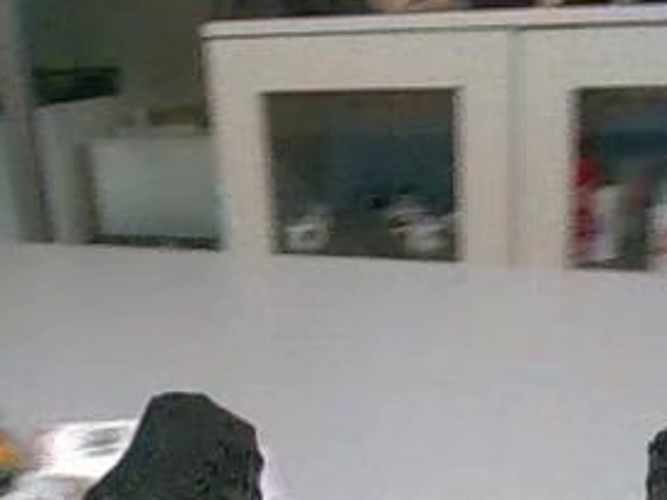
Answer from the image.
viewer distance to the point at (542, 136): 110.7 cm
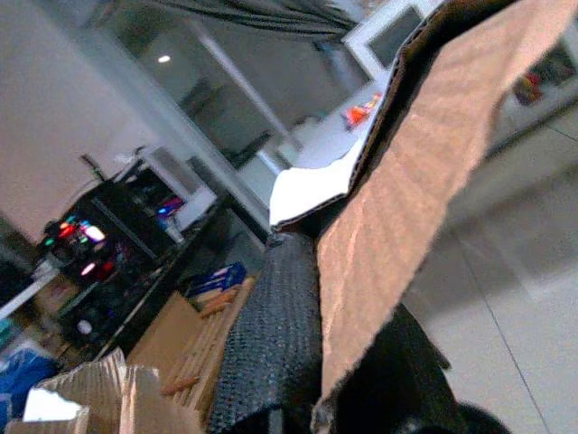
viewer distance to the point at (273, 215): 10.3 cm
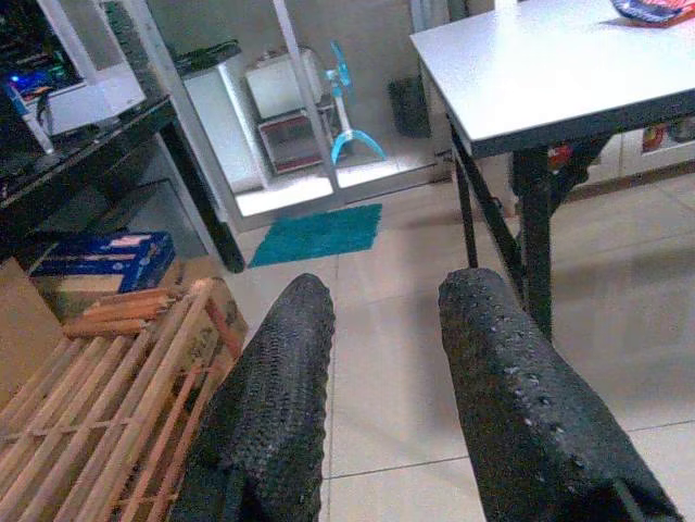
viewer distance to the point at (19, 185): 79.0 cm
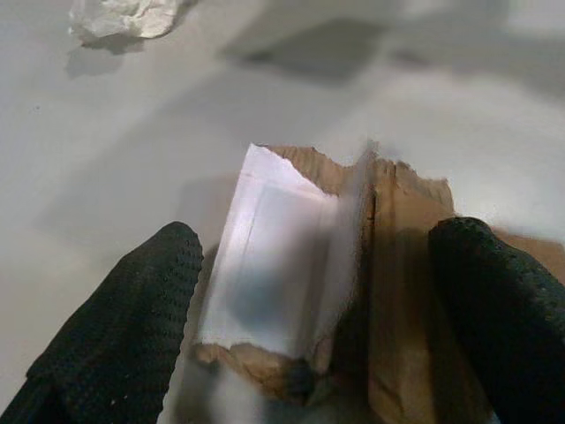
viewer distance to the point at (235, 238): 11.4 cm
